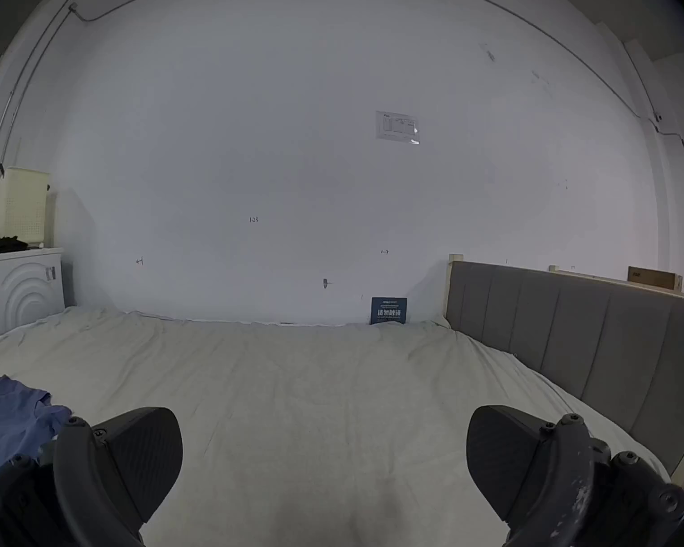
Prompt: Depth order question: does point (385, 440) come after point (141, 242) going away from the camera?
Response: no

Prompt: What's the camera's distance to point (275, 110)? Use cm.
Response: Somewhere near 106.0 cm.

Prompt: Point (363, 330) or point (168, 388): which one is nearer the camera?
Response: Point (168, 388) is nearer.

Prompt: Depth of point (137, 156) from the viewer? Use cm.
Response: Somewhere near 98.4 cm.

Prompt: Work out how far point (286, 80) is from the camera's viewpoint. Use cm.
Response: It's roughly 104.6 cm from the lens.

